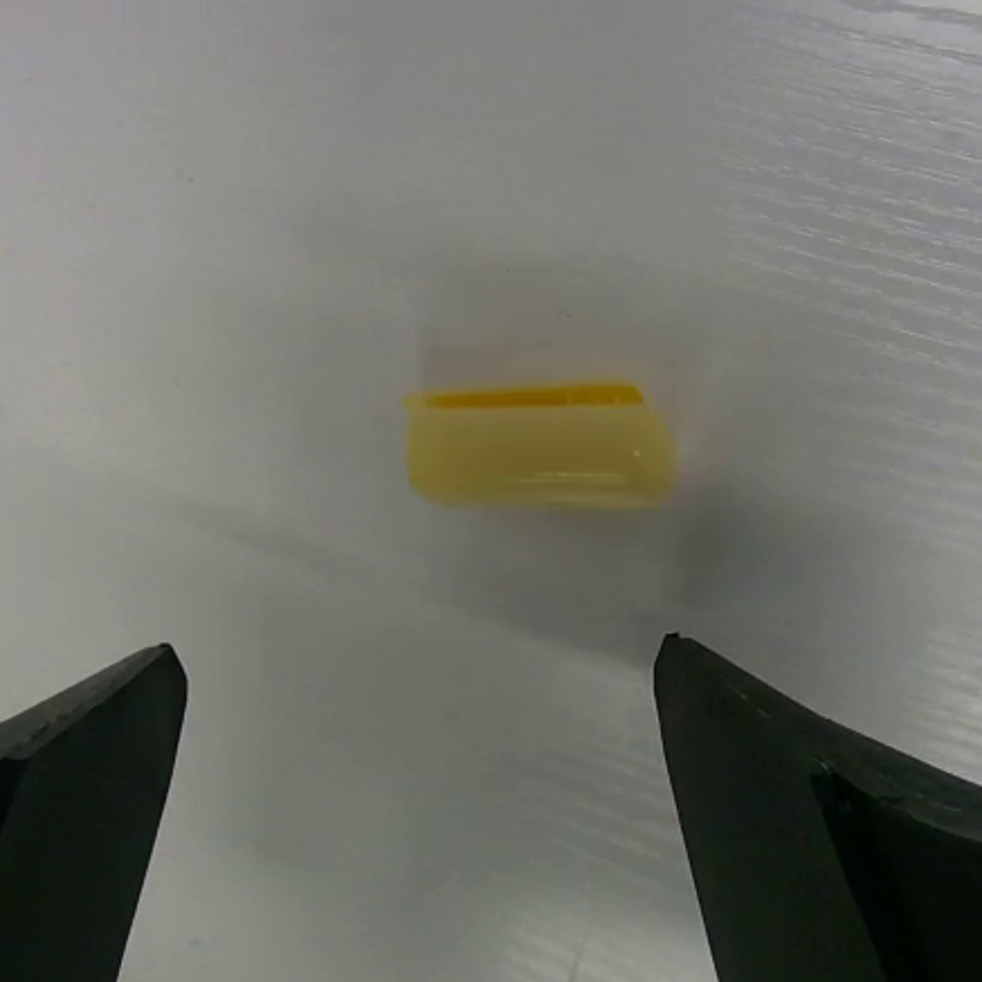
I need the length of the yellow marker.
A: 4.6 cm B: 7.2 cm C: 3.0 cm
A
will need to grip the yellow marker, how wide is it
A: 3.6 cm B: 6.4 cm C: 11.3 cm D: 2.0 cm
D
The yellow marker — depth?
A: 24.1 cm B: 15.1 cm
B
